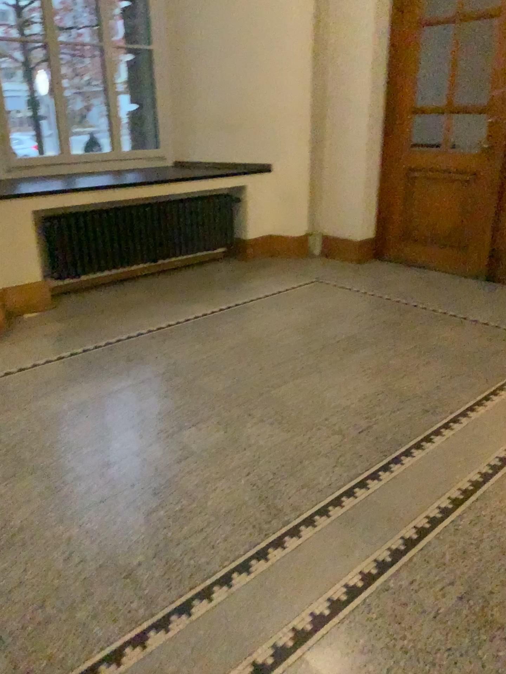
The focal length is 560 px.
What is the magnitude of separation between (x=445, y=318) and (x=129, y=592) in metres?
3.07

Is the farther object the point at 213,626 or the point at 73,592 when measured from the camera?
the point at 73,592

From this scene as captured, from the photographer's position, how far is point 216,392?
10.1ft

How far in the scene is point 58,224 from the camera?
4.40 meters

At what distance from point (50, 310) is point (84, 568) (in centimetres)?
283

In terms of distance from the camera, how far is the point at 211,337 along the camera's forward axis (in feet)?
12.5

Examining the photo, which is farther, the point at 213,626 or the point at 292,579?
the point at 292,579

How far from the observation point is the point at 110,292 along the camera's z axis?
475 centimetres

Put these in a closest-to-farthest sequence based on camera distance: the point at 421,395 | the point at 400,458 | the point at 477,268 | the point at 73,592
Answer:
the point at 73,592 → the point at 400,458 → the point at 421,395 → the point at 477,268

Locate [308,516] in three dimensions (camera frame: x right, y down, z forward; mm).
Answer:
(214, 708, 2113)

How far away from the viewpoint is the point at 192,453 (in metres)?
2.53

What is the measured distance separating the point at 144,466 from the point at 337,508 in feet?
2.80

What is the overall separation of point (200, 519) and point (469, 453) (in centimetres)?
123

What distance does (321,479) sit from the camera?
2.33 meters

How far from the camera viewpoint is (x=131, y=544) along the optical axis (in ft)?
6.49

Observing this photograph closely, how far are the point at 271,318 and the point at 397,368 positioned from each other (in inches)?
44.9

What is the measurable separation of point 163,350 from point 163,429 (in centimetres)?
97

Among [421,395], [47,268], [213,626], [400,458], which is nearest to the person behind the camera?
[213,626]

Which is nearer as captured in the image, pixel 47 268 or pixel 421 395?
pixel 421 395

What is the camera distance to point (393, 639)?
63.7 inches

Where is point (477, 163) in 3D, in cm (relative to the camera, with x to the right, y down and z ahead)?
(190, -141, 470)

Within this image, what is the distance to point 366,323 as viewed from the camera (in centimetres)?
402

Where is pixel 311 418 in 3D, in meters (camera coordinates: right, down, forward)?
(0.30, 0.45, 2.80)
